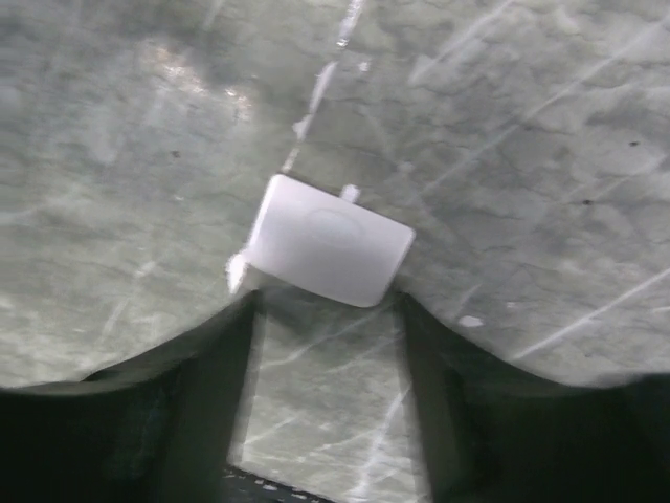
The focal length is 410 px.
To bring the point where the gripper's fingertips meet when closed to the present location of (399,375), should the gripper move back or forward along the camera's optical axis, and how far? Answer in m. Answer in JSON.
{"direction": "forward", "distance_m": 0.020}

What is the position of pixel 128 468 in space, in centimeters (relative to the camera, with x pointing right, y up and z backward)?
(-3.2, -3.3, -6.1)

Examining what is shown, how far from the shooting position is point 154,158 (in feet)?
0.422

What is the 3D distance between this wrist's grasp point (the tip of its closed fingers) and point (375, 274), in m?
0.020

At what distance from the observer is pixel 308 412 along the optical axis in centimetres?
18.3

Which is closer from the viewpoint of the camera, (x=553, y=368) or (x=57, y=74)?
(x=57, y=74)

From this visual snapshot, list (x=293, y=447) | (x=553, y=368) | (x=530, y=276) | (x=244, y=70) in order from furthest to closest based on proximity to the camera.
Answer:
1. (x=293, y=447)
2. (x=553, y=368)
3. (x=530, y=276)
4. (x=244, y=70)

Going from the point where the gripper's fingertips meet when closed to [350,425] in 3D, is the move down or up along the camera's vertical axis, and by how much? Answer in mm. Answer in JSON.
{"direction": "down", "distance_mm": 62}

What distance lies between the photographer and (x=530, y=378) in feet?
0.241

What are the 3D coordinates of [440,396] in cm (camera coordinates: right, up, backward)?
(1.7, -2.6, -7.4)

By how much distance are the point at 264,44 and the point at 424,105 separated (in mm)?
47

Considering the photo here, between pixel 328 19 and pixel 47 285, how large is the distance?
0.141 meters

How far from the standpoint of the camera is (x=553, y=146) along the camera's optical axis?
0.395 ft

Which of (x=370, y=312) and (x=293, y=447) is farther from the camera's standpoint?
(x=293, y=447)

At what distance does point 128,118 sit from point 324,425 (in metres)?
0.147

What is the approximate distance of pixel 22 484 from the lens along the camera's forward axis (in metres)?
0.043

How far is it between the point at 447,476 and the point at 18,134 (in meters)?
0.152

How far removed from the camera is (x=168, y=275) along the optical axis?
150 millimetres

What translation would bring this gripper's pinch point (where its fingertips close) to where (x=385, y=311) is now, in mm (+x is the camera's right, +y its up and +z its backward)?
(21, -5, -4)

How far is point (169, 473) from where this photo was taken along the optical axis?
2.81 inches

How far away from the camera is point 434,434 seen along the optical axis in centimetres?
7.8

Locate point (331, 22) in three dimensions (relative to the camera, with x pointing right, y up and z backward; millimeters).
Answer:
(-3, 60, -108)

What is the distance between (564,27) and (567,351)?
11.4 centimetres

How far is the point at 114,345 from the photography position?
0.556 ft

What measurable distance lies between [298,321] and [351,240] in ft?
0.133

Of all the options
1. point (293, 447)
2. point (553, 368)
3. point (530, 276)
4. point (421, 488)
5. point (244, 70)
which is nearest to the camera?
point (421, 488)
